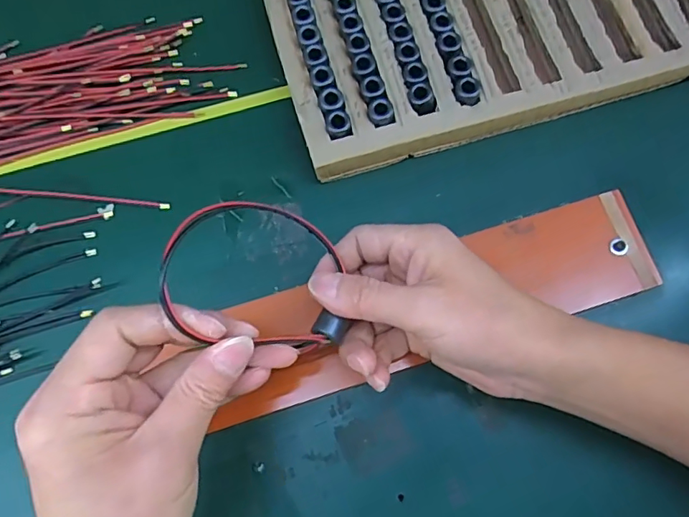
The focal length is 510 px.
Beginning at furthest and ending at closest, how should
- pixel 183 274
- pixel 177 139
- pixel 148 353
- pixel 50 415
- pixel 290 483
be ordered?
pixel 177 139
pixel 183 274
pixel 290 483
pixel 148 353
pixel 50 415

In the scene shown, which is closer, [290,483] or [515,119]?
[290,483]

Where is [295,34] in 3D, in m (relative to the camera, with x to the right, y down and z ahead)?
(-0.034, -0.163, 0.372)

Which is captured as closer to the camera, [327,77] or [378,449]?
[378,449]

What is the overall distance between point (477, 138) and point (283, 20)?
16.8 centimetres

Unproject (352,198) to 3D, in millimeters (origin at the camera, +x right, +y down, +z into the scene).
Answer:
(7, -43, 365)

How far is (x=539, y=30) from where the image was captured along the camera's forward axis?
37.2cm

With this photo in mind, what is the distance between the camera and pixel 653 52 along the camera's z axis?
356 millimetres

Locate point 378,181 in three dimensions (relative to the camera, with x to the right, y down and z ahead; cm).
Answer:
(2.6, -5.6, 36.7)

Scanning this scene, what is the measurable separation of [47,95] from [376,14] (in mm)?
245

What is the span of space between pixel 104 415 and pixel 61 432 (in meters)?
0.02

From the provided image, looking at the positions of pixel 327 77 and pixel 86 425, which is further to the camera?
pixel 327 77

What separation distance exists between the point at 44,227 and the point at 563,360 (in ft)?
1.12

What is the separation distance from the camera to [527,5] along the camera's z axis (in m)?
0.38

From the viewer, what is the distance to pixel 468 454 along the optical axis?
1.015ft

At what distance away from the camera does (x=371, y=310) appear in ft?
0.85

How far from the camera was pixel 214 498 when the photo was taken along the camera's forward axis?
12.26 inches

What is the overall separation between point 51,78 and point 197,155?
0.398 feet

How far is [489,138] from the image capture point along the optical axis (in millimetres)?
372

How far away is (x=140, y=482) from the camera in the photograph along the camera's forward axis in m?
0.21

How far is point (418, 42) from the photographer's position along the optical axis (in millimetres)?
361

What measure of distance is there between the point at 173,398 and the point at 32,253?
0.645ft

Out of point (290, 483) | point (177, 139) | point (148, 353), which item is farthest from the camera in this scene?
point (177, 139)
